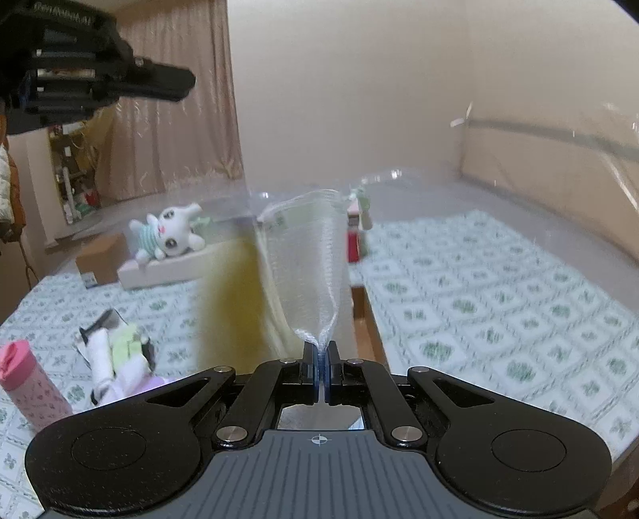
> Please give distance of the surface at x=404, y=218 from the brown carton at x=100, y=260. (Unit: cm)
Roughly 91.4 centimeters in a straight line.
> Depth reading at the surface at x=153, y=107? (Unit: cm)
175.4 centimeters, roughly.
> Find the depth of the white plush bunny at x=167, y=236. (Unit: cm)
Approximately 63.4 centimeters.
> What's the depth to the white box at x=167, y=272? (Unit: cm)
65.3 centimeters, roughly.
